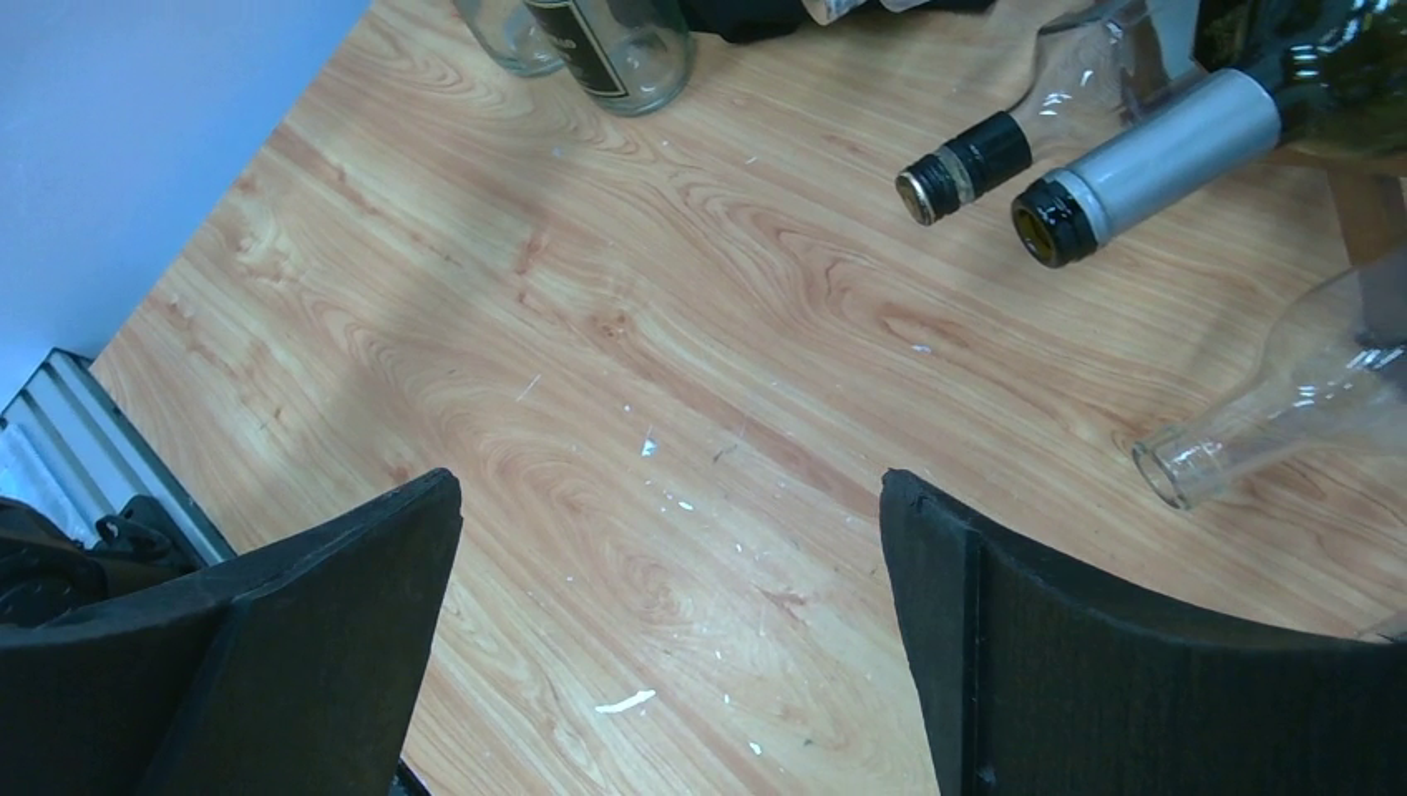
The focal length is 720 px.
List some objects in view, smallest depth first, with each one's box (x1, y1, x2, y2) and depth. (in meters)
1. green wine bottle: [1012, 0, 1407, 267]; 0.198 m
2. clear glass bottle: [1132, 247, 1407, 509]; 0.244 m
3. clear glass bottle: [896, 0, 1205, 226]; 0.288 m
4. clear glass bottle: [523, 0, 695, 116]; 0.443 m

